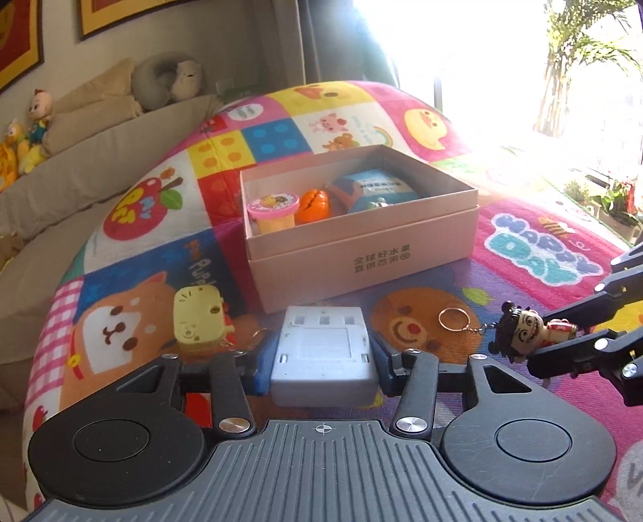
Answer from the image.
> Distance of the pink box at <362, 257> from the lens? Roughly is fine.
Around 23 centimetres
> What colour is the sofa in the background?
Beige
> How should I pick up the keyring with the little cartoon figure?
Lift it gently by its metal ring or the figure's body, without tugging on the chain.
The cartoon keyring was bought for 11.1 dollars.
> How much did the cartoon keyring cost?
The cartoon keyring cost 11.1 dollars.
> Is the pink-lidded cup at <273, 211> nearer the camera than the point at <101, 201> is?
Yes
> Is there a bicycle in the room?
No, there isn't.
